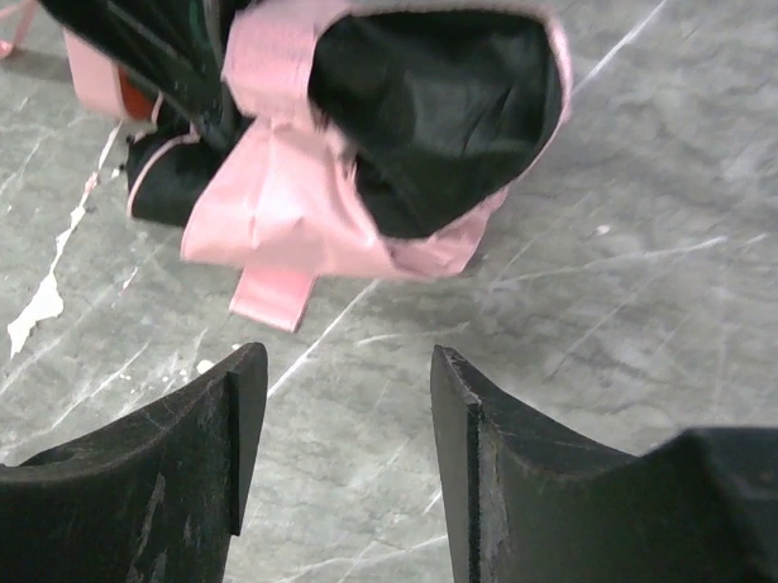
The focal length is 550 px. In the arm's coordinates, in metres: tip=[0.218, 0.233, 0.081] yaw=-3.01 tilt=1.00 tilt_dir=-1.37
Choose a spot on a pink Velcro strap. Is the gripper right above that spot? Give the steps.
Pink Velcro strap: at (271, 295)
Going straight down, the gripper lands at: (377, 361)
Offset right in the image ≈ -0.044 m
Offset up in the image ≈ 0.027 m
Image right, in the arm's axes = (cos(yaw), sin(yaw)) = (cos(-3.01), sin(-3.01)) = (-0.991, -0.131)
Image up, in the arm's axes = (-sin(yaw), cos(yaw)) = (0.131, -0.991)
Move = offset right × image right + offset up × image up = -0.044 × (-0.991, -0.131) + 0.027 × (0.131, -0.991) = (0.047, -0.021) m
New position = tip + move = (0.218, 0.233) + (0.047, -0.021) = (0.265, 0.212) m
Distance to move = √(0.047² + (-0.021)²) = 0.051 m
Lined up (within 0.02 m)? 0.051 ≥ 0.02, so no
